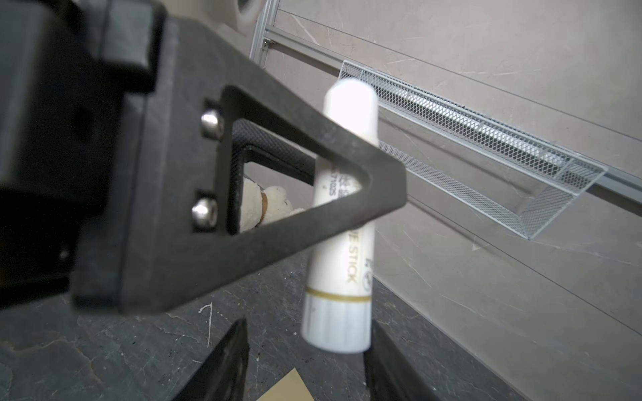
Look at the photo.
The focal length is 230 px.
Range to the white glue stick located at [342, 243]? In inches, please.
3.0 in
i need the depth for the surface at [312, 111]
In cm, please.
6.8 cm
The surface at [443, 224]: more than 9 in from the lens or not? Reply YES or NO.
YES
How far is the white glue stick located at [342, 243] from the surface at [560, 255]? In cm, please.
61.1 cm
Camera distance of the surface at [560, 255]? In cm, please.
43.9 cm
